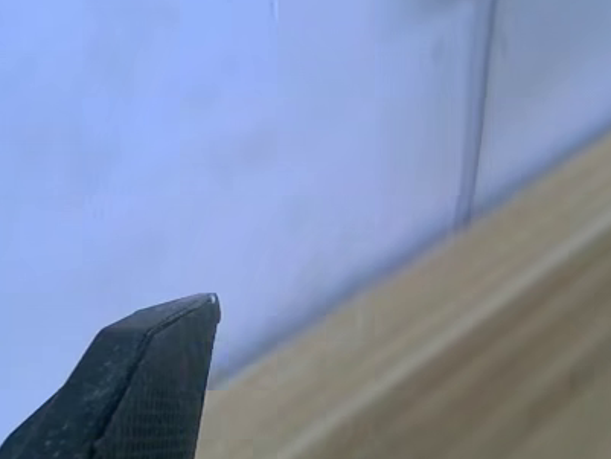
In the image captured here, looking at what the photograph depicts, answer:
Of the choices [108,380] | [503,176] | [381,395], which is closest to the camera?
[108,380]

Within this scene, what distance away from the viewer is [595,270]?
28.3 centimetres

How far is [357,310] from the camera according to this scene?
0.29 m

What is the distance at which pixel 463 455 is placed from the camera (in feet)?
0.77

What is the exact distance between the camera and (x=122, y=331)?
0.265 ft

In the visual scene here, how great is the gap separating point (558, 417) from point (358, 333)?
96 millimetres

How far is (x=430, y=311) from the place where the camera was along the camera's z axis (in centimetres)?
28.4

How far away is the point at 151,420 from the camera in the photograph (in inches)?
2.94

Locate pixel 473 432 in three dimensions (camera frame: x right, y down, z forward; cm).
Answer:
(6.8, 8.3, 23.9)

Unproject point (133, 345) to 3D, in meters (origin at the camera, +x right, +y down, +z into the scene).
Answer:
(-0.021, 0.014, 0.076)

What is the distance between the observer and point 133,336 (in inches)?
3.12

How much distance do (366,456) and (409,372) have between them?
0.04 metres

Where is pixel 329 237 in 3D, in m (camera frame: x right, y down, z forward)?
(0.013, 0.004, 0.325)

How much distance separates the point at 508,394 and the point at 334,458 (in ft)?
0.26

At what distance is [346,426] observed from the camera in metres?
0.25

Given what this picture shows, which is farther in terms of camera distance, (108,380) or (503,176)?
(503,176)

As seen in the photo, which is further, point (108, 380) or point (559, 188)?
point (559, 188)

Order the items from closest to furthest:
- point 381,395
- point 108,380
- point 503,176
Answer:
point 108,380 < point 381,395 < point 503,176

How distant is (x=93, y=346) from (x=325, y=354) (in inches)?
8.19

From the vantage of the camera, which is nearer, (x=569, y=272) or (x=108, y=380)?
(x=108, y=380)

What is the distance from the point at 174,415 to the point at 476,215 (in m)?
0.27

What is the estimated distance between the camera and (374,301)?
0.29 metres

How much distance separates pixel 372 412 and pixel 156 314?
185 mm
